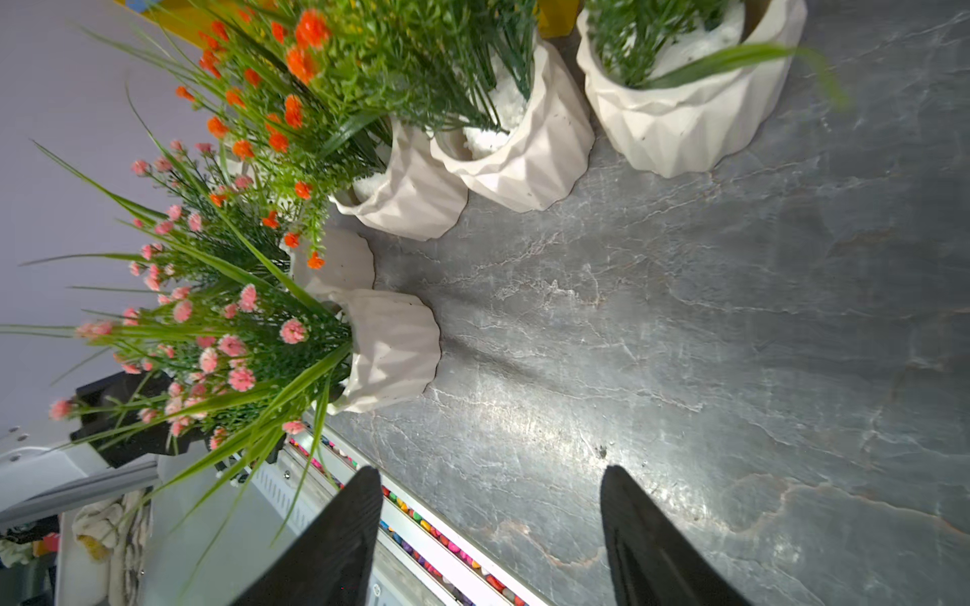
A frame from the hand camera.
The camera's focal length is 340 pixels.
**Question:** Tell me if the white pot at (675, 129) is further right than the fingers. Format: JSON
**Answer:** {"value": true}

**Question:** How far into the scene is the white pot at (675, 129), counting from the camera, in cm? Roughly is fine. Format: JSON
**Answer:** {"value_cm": 15}

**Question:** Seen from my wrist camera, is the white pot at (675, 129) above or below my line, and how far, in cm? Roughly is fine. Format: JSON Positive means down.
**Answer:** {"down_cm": -8}

